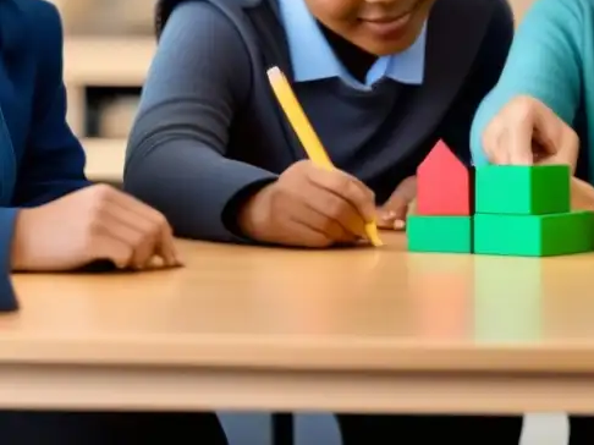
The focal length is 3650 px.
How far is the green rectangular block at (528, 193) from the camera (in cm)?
265.0
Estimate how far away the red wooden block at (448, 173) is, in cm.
267.7
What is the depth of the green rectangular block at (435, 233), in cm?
267.4
